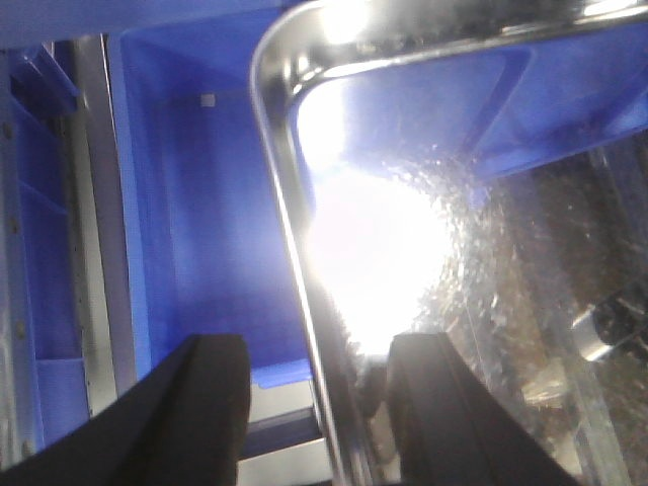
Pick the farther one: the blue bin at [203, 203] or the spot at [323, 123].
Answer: the blue bin at [203, 203]
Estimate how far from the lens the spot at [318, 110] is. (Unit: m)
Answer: 0.181 m
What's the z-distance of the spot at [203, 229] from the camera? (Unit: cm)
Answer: 73.9 cm
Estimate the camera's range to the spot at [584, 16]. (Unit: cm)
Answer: 18.8 cm
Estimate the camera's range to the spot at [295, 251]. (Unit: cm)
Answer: 14.2 cm
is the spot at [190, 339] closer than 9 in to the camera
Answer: yep
